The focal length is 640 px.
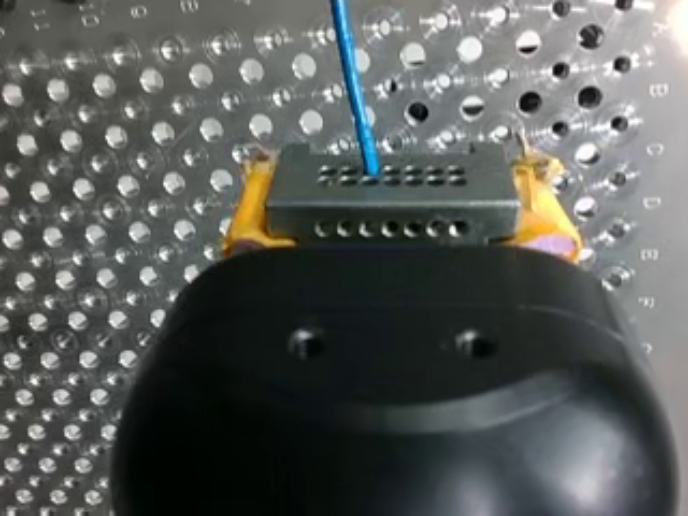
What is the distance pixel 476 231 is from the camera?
0.122m

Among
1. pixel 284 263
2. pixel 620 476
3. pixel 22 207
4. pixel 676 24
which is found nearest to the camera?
pixel 620 476

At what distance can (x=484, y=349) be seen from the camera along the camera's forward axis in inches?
3.09

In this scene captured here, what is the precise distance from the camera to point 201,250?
0.276 m

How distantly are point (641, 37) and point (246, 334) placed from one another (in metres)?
0.196

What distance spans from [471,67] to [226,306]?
0.570ft

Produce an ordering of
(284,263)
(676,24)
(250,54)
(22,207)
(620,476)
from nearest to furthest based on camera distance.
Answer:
1. (620,476)
2. (284,263)
3. (676,24)
4. (250,54)
5. (22,207)

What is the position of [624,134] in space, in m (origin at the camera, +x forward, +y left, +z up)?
(0.229, -0.101, 0.044)

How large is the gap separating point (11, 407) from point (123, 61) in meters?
0.184

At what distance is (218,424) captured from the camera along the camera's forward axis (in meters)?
0.073

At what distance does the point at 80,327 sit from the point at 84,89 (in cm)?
10.9

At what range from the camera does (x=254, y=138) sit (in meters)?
0.254

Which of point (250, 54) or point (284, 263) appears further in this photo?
point (250, 54)

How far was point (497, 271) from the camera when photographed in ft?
0.292

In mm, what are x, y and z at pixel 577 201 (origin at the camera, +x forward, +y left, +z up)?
(240, -88, 21)

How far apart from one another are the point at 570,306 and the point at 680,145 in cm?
17.5

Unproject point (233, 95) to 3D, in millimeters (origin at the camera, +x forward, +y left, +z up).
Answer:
(251, 43, 62)

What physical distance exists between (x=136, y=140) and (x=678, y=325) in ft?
0.747

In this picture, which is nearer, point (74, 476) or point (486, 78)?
point (486, 78)

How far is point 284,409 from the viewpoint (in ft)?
0.232

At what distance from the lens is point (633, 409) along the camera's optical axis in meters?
0.075

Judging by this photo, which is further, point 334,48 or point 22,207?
point 22,207

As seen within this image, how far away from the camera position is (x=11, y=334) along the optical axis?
0.310m
